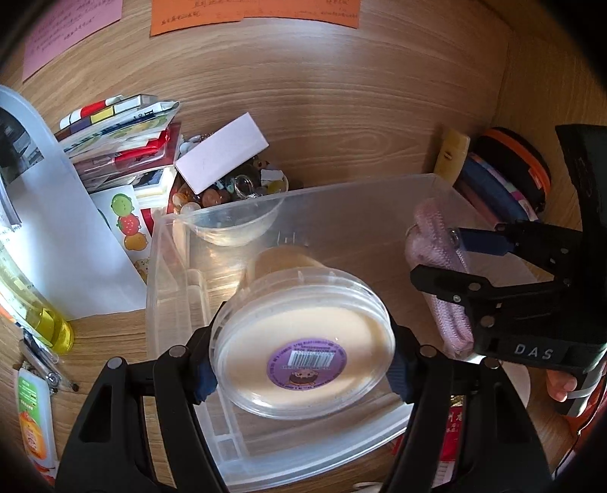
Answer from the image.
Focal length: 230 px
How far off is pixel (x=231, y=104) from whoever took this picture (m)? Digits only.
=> 0.195
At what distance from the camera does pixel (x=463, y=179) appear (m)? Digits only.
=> 0.301
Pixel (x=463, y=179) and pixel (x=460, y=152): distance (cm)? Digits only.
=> 5.4
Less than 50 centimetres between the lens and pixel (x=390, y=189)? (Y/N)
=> Y.
